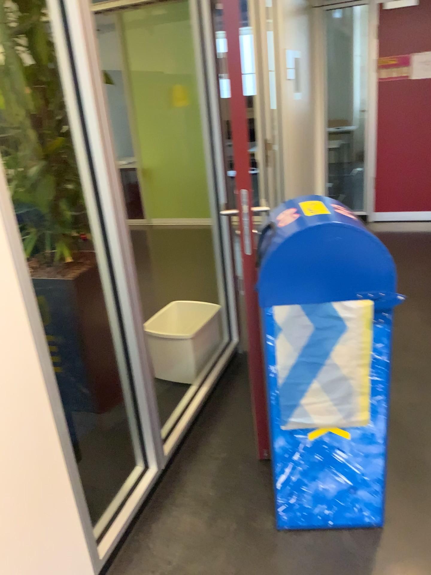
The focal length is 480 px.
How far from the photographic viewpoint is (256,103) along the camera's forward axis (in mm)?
3189

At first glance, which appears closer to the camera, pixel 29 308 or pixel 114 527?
pixel 29 308

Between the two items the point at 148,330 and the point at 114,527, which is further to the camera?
the point at 148,330

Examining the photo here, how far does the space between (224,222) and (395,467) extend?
1.40 m

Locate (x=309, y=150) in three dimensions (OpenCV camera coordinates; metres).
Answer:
(0.87, -1.19, 4.35)

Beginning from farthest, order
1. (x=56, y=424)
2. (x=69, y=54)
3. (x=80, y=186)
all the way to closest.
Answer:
(x=80, y=186) → (x=69, y=54) → (x=56, y=424)

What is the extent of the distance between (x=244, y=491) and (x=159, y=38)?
195 centimetres

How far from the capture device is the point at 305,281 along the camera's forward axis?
132 cm

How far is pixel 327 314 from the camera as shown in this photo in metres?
1.35

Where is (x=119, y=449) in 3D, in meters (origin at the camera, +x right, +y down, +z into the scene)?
(-0.43, 0.76, 2.15)

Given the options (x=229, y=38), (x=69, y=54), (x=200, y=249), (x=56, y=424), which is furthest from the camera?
(x=200, y=249)

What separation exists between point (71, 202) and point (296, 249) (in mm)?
1215

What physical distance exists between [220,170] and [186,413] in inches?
47.1

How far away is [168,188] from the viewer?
2.33 m

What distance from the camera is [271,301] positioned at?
1.35 meters

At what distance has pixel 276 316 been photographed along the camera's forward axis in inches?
53.8

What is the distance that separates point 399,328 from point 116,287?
202 centimetres

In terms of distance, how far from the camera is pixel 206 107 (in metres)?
2.34

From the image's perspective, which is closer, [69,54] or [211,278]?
[69,54]

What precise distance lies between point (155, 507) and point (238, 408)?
2.20 ft

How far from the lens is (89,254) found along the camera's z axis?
2.26m

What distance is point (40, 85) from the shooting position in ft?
6.05

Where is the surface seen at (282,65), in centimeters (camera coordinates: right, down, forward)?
(49, -154, 341)
